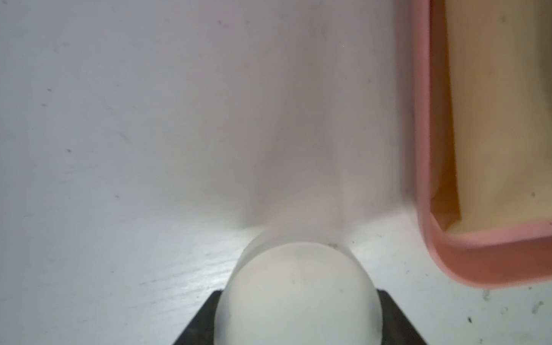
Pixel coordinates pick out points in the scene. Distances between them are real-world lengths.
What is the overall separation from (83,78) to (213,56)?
5.1 cm

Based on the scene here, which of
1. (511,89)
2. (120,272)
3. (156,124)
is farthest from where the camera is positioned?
(120,272)

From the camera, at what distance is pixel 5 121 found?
110 millimetres

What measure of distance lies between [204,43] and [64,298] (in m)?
0.129

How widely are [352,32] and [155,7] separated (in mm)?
74

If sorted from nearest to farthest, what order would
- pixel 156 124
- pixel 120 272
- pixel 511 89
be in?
pixel 511 89 → pixel 156 124 → pixel 120 272

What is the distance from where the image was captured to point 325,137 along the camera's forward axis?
106mm

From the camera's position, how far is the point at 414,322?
0.133m

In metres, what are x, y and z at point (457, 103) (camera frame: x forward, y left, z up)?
(0.082, -0.063, 0.022)

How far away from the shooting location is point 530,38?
7.7 cm

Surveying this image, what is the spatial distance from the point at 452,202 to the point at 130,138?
0.131m

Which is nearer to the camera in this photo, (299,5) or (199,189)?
(299,5)

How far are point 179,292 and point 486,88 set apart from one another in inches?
5.96

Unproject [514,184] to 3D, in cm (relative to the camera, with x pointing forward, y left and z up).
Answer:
(8.9, -8.9, -0.4)

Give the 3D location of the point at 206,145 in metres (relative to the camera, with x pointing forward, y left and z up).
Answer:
(0.109, 0.028, 0.011)

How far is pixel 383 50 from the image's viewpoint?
0.313 feet

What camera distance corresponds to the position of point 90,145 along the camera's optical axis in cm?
11.1

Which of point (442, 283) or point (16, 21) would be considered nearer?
point (16, 21)

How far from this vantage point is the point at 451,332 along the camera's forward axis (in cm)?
13.5

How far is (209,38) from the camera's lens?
9.7 cm

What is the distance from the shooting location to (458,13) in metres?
0.076
